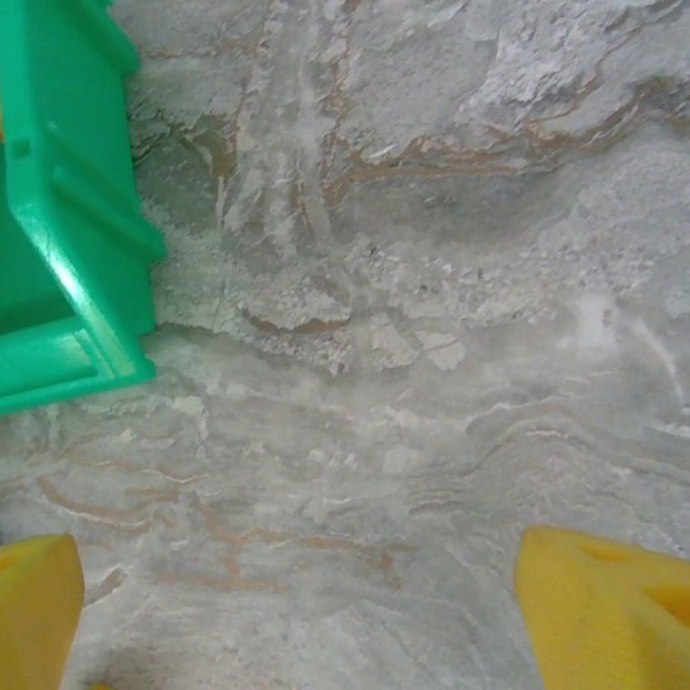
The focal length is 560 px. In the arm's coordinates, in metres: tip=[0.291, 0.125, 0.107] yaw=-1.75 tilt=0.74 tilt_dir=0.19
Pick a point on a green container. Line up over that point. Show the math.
Green container: at (48, 216)
Spot straight below the gripper: (388, 521)
Offset right in the image ≈ -0.073 m
Offset up in the image ≈ 0.081 m
Image right, in the arm's axes = (cos(yaw), sin(yaw)) = (cos(-1.75), sin(-1.75)) = (-0.178, -0.984)
Image up, in the arm's axes = (-sin(yaw), cos(yaw)) = (0.984, -0.178)
Move = offset right * image right + offset up * image up = -0.073 * (-0.178, -0.984) + 0.081 * (0.984, -0.178) = (0.093, 0.057) m
Target = tip + move = (0.291, 0.125) + (0.093, 0.057) = (0.384, 0.182) m
Distance to move = sqrt(0.093^2 + 0.057^2) = 0.109 m
Lined up already (within 0.02 m)? 0.109 >= 0.02, so no
